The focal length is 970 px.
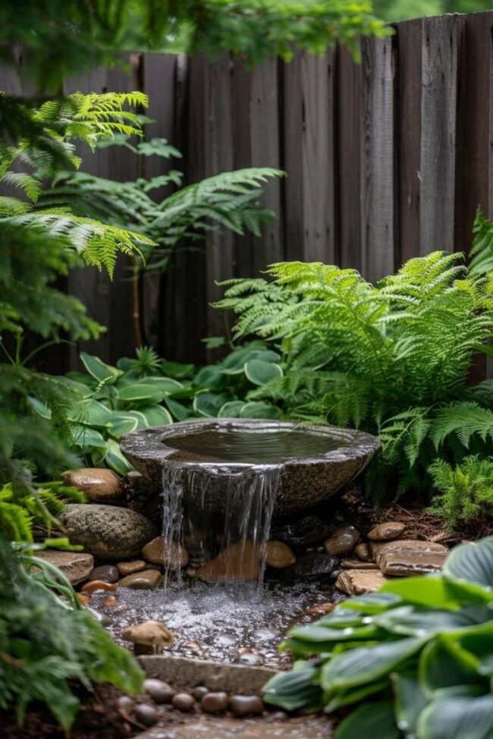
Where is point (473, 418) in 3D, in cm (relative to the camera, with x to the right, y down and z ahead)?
(103, 22, 438)

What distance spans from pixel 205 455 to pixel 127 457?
0.36 m

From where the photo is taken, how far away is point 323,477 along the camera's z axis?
4.13 metres

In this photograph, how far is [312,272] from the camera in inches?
189

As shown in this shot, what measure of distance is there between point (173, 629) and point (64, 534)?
88 cm

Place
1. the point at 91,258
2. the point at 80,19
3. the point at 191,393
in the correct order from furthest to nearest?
the point at 191,393, the point at 91,258, the point at 80,19

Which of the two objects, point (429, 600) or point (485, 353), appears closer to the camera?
point (429, 600)

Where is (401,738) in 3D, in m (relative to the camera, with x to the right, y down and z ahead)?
(0.35, 0.83, 2.17)

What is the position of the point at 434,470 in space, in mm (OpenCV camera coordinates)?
(842, 454, 4344)

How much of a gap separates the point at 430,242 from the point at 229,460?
1.70m

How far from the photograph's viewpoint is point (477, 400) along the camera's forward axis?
15.5ft

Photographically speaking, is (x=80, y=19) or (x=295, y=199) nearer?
(x=80, y=19)

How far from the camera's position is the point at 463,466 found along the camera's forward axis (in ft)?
14.1

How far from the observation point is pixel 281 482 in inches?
162

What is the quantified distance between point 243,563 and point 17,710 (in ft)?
7.49

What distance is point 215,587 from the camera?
427cm

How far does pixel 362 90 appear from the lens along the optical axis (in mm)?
5395

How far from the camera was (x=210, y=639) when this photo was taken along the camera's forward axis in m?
3.68

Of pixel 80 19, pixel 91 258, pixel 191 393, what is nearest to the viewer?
pixel 80 19

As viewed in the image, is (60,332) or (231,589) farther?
(60,332)

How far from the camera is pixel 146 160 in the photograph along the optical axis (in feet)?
21.4

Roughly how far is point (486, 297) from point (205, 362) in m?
2.47

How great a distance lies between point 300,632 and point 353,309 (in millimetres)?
2432
